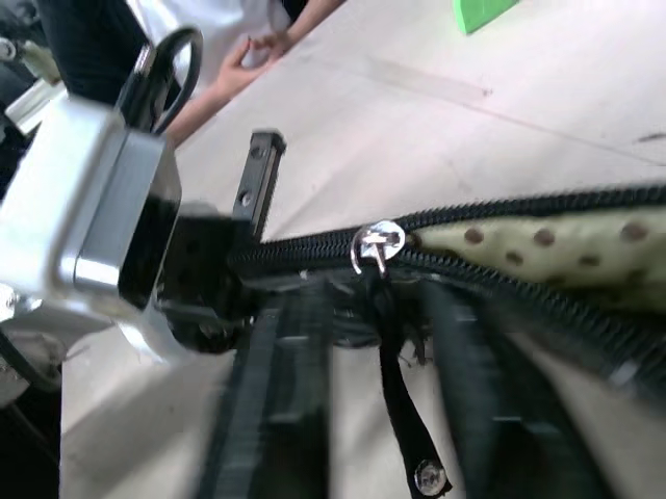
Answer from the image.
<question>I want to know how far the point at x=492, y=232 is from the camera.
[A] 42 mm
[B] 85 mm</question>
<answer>B</answer>
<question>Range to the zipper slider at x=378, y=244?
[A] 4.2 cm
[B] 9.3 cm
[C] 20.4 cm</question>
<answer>B</answer>
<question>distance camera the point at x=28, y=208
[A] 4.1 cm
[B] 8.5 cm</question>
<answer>B</answer>
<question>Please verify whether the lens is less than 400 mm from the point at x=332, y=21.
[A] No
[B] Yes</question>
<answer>A</answer>
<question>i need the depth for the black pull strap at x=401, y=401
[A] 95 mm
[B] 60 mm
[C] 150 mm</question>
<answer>A</answer>
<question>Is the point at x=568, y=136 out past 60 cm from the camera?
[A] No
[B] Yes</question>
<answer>A</answer>
